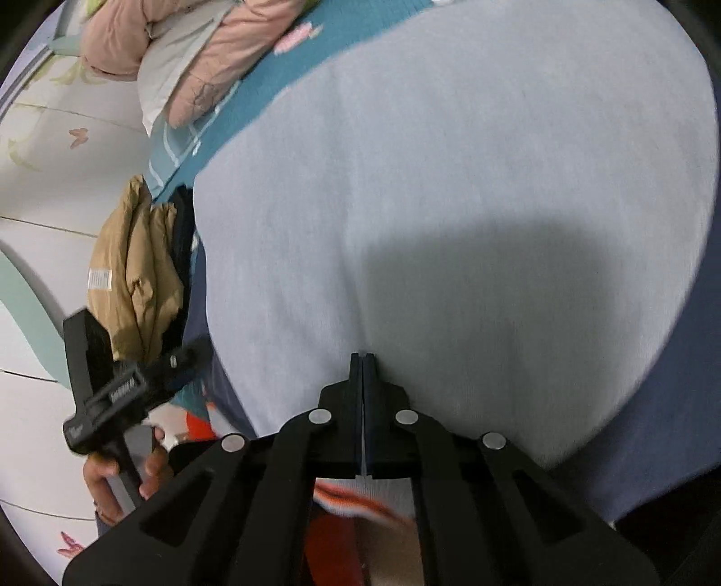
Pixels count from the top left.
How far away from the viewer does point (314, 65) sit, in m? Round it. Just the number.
0.23

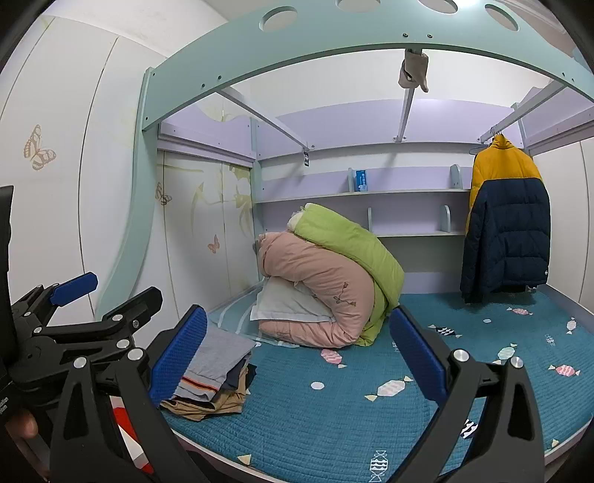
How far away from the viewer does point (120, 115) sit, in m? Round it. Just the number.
0.58

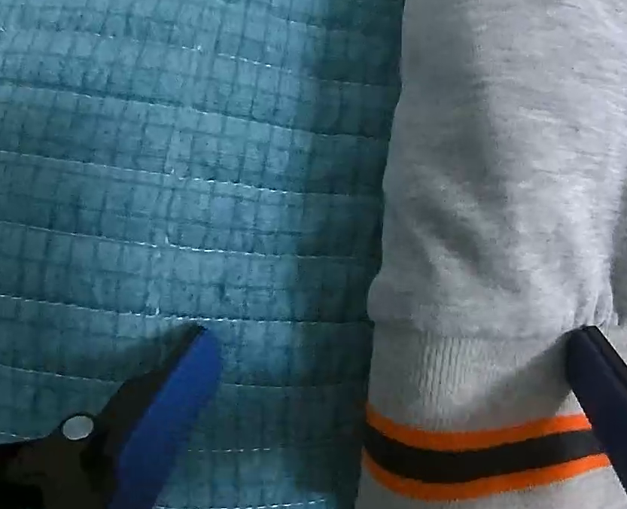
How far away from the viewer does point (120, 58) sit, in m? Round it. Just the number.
0.11

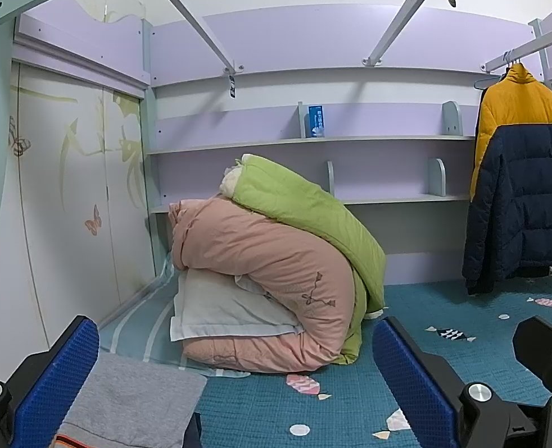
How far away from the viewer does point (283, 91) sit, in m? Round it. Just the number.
1.39

